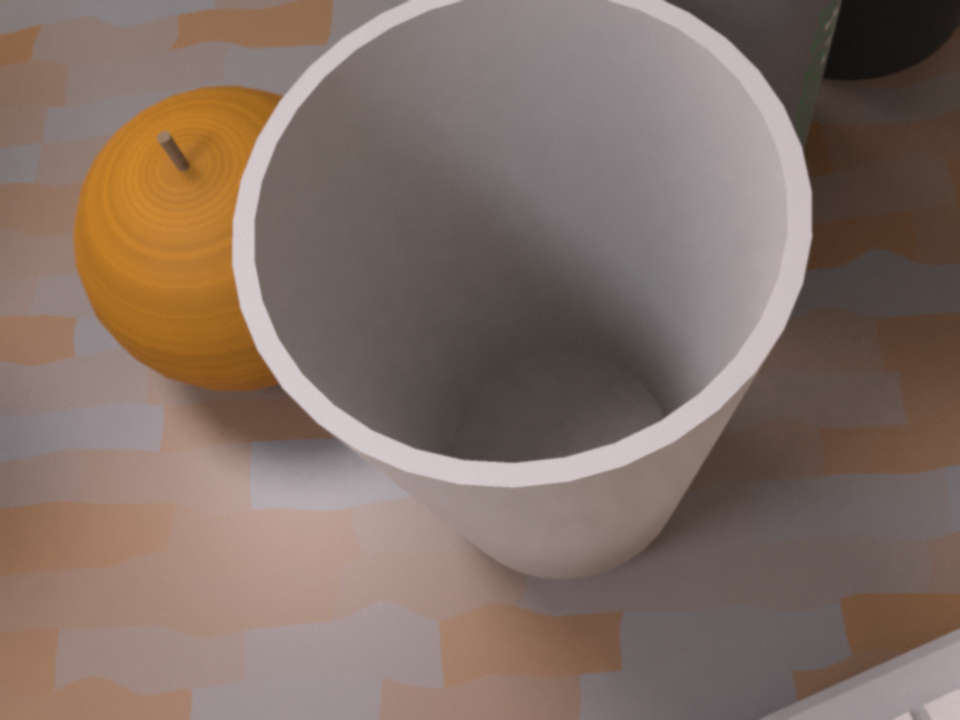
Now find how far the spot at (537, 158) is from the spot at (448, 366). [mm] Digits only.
57

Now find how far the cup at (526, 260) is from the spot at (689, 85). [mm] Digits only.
66

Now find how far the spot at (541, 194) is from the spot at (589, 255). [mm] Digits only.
20

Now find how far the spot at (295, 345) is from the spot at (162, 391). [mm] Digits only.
125

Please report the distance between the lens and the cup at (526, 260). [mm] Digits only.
225

